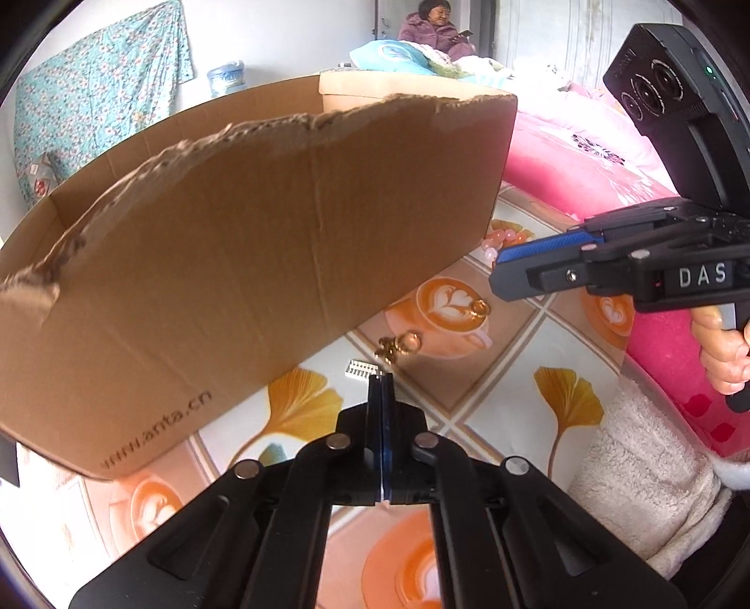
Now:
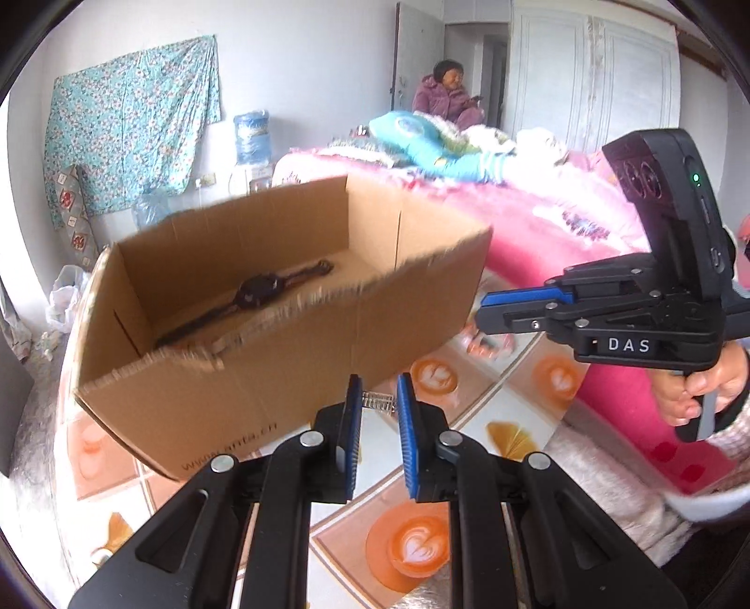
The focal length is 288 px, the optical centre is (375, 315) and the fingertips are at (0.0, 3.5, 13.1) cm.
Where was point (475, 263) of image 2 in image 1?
[499, 141]
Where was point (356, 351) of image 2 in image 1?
[321, 260]
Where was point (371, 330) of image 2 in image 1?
[343, 220]
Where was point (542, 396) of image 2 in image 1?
[596, 331]
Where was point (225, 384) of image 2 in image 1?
[88, 334]
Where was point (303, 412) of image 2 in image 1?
[250, 374]
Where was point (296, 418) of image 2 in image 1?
[241, 382]
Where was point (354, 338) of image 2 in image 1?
[313, 230]
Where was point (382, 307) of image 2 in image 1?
[360, 174]
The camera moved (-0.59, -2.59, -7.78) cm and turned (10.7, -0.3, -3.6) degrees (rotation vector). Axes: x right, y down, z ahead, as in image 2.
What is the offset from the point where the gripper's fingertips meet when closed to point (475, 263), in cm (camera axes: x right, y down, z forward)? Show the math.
Match in image 1: (499, 141)
Lens distortion: too large to triangulate
Estimated depth: about 22.0 cm
Right of the camera: about 8.0 cm
Down from the camera: about -4.2 cm
Offset = (right, down, depth) - fingertips = (8.0, -4.2, 22.0) - (0.0, 3.5, 13.1) = (8.0, -7.7, 8.9) cm
Between the fingers? no
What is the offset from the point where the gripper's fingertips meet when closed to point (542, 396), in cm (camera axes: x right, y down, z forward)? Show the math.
Match in image 1: (596, 331)
Lens distortion: too large to triangulate
Estimated depth: about 21.8 cm
Right of the camera: about 14.9 cm
Down from the camera: about 7.2 cm
Offset = (right, down, depth) - fingertips = (14.9, 7.2, 21.8) - (0.0, 3.5, 13.1) = (14.9, 3.7, 8.7) cm
Between the fingers? no
